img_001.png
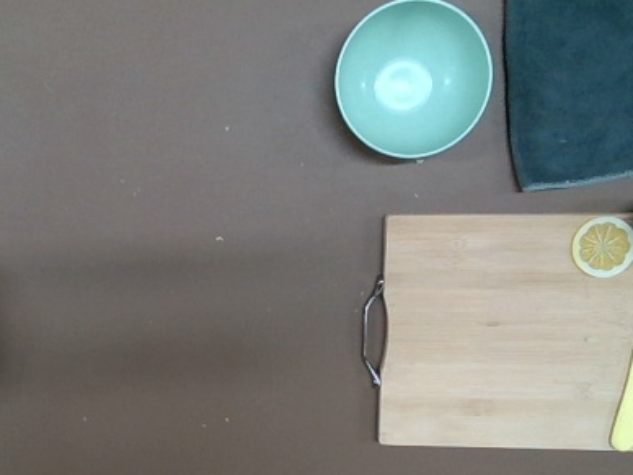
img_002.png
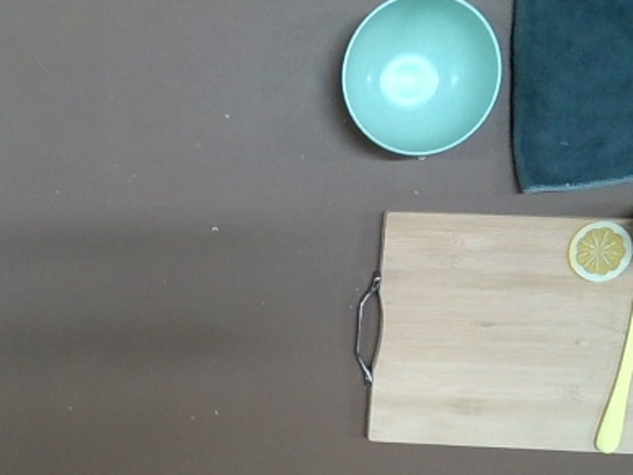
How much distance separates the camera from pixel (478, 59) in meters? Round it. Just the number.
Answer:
0.58
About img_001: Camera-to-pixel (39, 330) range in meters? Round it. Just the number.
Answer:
0.64
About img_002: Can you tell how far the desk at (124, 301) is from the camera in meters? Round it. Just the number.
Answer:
0.62
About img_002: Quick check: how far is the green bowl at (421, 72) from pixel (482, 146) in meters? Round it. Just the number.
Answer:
0.09
